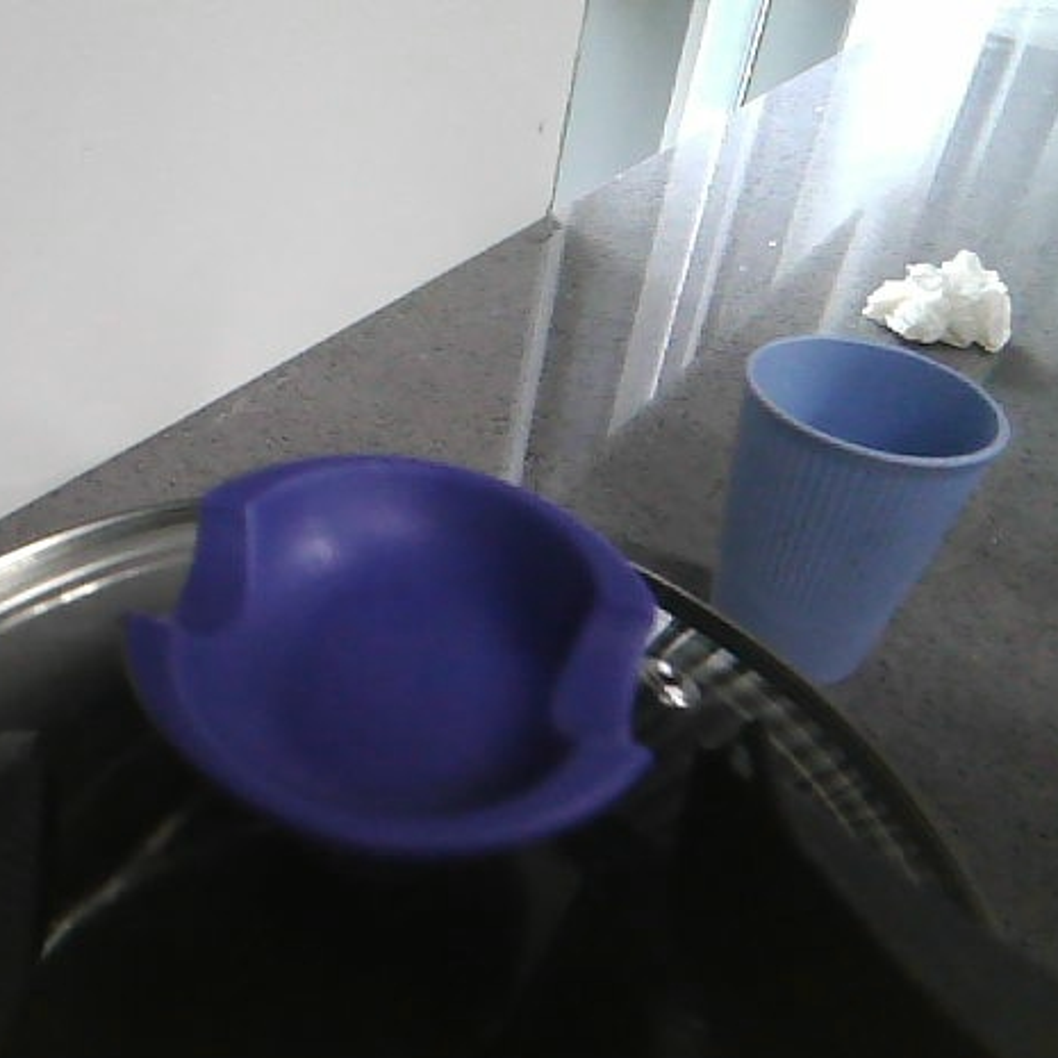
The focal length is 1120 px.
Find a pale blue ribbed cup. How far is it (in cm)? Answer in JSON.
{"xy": [858, 517], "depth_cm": 35.4}
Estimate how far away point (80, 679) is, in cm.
18.5
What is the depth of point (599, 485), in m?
0.50
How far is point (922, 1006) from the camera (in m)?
0.07
